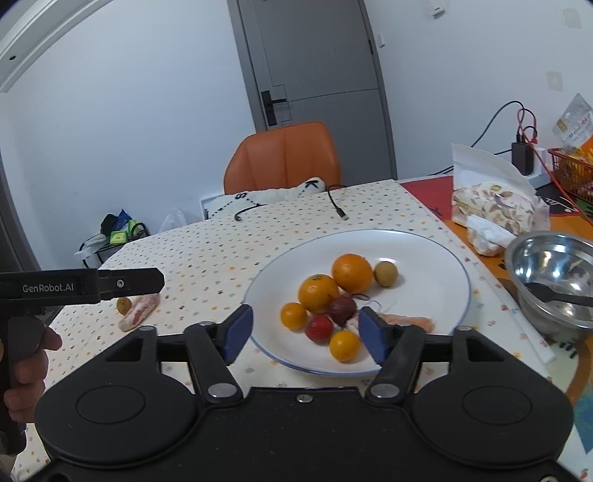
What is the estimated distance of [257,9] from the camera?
130.0 centimetres

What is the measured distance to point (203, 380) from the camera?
5.9 centimetres

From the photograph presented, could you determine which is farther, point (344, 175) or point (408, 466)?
point (344, 175)

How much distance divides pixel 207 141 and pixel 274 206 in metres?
1.345

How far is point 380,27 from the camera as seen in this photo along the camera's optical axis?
4.224 feet

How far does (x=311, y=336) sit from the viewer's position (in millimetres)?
227

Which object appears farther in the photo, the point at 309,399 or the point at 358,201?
the point at 358,201

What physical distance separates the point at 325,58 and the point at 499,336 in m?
1.831

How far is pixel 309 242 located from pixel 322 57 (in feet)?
5.488

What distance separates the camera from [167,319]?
1.027 ft

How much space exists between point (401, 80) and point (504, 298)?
59.88 inches

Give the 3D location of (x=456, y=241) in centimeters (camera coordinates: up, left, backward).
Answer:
(0.4, -20.0, -32.6)

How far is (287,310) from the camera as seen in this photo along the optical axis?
0.248 meters

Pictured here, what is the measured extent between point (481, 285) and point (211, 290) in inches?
12.92

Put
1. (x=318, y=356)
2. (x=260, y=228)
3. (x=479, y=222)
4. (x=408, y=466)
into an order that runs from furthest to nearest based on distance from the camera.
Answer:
(x=260, y=228) > (x=479, y=222) > (x=318, y=356) > (x=408, y=466)

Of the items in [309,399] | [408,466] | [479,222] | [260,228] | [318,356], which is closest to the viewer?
[408,466]

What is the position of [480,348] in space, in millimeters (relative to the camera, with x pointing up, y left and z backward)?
(-33, -56, -71)

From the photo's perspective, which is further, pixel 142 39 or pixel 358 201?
pixel 142 39

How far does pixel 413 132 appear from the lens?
4.623 ft

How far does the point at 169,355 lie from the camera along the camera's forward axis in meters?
0.080

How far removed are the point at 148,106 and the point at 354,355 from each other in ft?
6.621

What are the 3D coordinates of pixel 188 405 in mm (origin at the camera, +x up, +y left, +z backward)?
(-34, 25, -48)

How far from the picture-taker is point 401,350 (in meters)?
0.075
